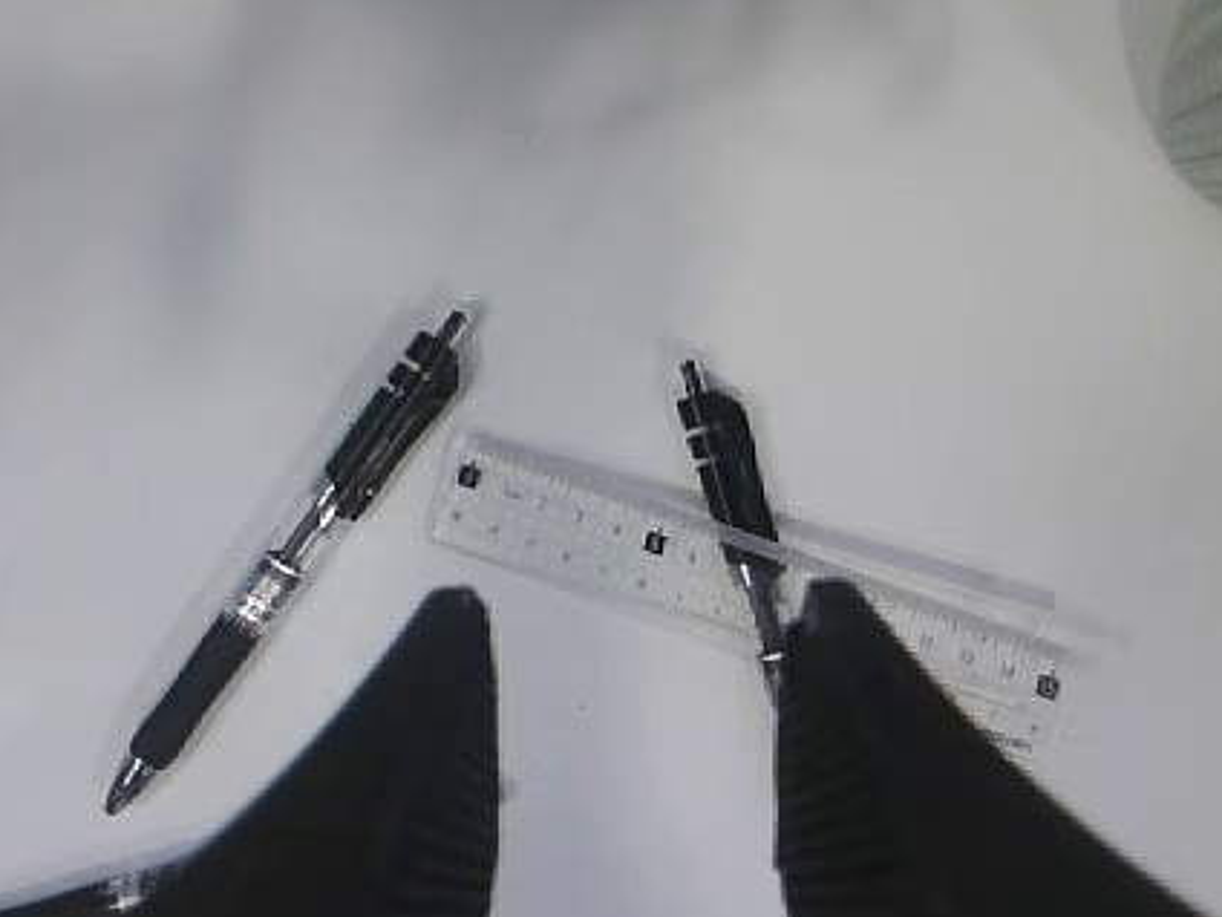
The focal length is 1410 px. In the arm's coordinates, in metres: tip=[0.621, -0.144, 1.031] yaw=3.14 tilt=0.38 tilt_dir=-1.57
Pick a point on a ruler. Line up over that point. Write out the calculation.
Ruler: at (598, 534)
Spot straight below the gripper: (615, 382)
Offset right in the picture ≈ -0.005 m
Offset up in the picture ≈ -0.038 m
Picture right, in the arm's axes = (cos(yaw), sin(yaw)) = (cos(3.14), sin(3.14)) = (-1.000, 0.002)
Picture up, in the arm's axes = (-sin(yaw), cos(yaw)) = (-0.002, -1.000)
Move = offset right × picture right + offset up × picture up = -0.005 × (-1.000, 0.002) + (-0.038) × (-0.002, -1.000) = (0.005, 0.038) m
Goal = tip + move = (0.621, -0.144) + (0.005, 0.038) = (0.626, -0.106) m
Distance to move = √(0.005² + 0.038²) = 0.038 m
Lined up before moving (within 0.02 m)? 0.038 ≥ 0.02, so no
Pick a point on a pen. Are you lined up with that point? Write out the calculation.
Pen: at (425, 382)
Spot straight below the gripper: (615, 382)
Offset right in the picture ≈ -0.047 m
Offset up in the picture ≈ 0.001 m
Picture right, in the arm's axes = (cos(yaw), sin(yaw)) = (cos(3.14), sin(3.14)) = (-1.000, 0.002)
Picture up, in the arm's axes = (-sin(yaw), cos(yaw)) = (-0.002, -1.000)
Move = offset right × picture right + offset up × picture up = -0.047 × (-1.000, 0.002) + 0.001 × (-0.002, -1.000) = (0.047, -0.001) m
Goal = tip + move = (0.621, -0.144) + (0.047, -0.001) = (0.668, -0.145) m
Distance to move = √(0.047² + (-0.001)²) = 0.047 m
Lined up (within 0.02 m)? 0.047 ≥ 0.02, so no
